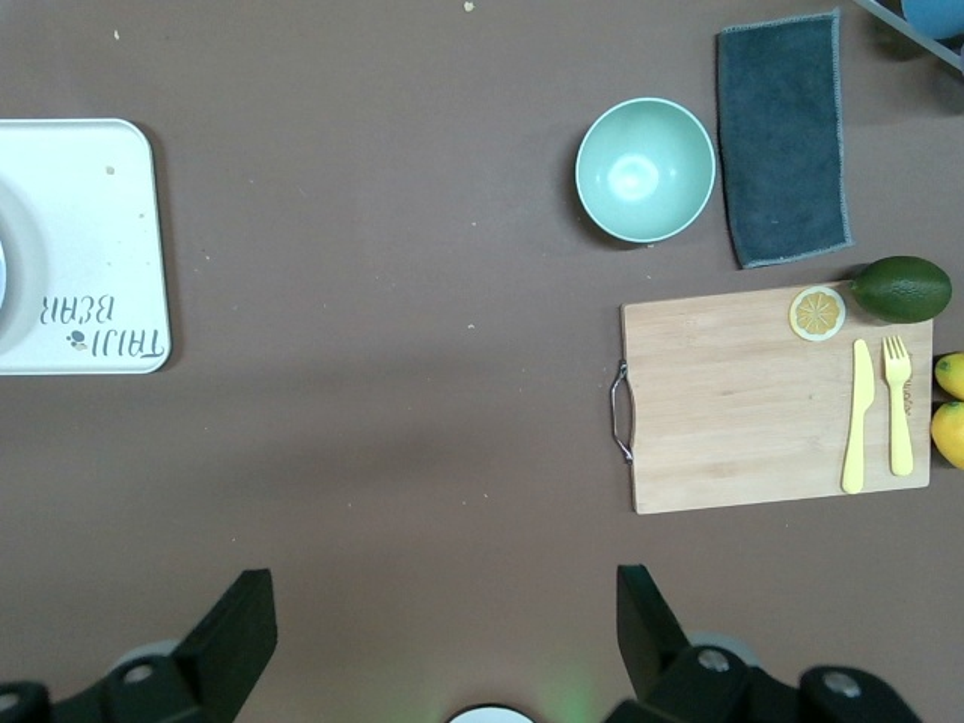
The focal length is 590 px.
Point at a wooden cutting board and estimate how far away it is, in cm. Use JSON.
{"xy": [738, 408], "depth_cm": 63.4}
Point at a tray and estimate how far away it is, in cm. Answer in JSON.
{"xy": [91, 241], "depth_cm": 62.0}
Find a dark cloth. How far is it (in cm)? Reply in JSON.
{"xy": [782, 136], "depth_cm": 59.1}
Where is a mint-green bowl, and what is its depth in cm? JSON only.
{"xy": [643, 170], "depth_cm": 58.9}
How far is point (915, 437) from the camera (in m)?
0.638
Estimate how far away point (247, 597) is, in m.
0.133
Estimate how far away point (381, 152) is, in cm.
60.2
